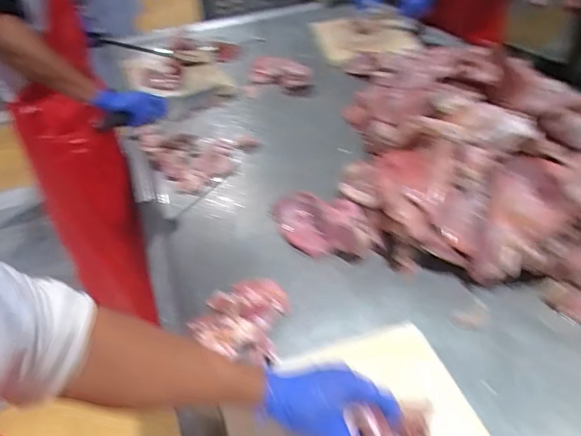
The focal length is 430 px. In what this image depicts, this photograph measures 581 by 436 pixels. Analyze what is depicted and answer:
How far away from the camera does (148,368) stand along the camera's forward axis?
403 millimetres

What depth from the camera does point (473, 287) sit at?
735 mm

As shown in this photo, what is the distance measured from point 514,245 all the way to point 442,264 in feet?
0.396

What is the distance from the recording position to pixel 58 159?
1133mm

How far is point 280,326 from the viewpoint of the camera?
0.680 m

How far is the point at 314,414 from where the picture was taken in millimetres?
474

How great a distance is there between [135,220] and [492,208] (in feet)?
2.867

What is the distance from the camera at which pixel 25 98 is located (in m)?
1.045

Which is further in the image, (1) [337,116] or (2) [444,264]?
(1) [337,116]

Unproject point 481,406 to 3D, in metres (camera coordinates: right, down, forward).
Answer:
(0.257, 0.254, 0.590)

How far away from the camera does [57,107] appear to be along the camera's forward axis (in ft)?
3.419

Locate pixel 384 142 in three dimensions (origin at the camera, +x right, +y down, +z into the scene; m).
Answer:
(0.212, -0.171, 0.986)

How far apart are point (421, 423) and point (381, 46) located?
1474 mm

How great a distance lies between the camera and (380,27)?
5.566ft

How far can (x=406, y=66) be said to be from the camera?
139.3 cm

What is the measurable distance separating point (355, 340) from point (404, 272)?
0.586 feet

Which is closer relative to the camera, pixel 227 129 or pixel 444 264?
pixel 444 264

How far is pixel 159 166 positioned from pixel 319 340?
0.617m

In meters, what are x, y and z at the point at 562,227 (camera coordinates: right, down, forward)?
(0.404, 0.014, 0.659)

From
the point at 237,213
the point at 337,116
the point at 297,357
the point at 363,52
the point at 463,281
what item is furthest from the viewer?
the point at 363,52

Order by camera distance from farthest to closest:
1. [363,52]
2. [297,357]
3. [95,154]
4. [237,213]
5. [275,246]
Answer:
[363,52] > [95,154] > [237,213] > [275,246] > [297,357]

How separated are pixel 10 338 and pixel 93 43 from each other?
1117mm

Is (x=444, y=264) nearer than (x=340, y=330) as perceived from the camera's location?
No
